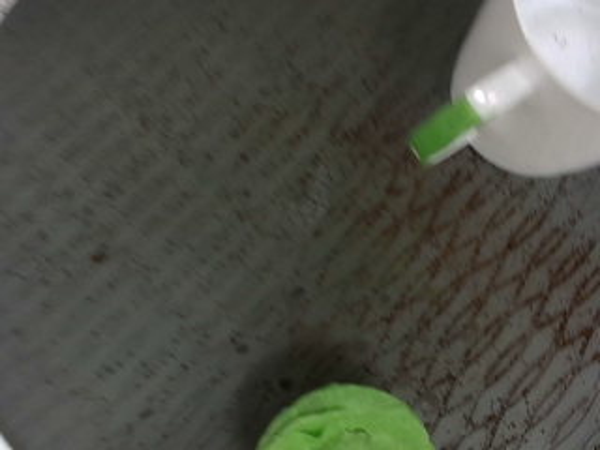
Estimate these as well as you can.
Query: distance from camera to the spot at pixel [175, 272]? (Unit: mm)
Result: 203 millimetres
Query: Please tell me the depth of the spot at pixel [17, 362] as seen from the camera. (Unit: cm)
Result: 19.5 centimetres
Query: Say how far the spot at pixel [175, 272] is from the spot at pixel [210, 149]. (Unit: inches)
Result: 1.8 inches
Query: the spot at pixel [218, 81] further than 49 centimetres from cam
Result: Nope
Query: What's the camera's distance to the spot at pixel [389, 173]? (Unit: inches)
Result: 8.3 inches
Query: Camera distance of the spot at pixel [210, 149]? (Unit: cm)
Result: 21.0 centimetres
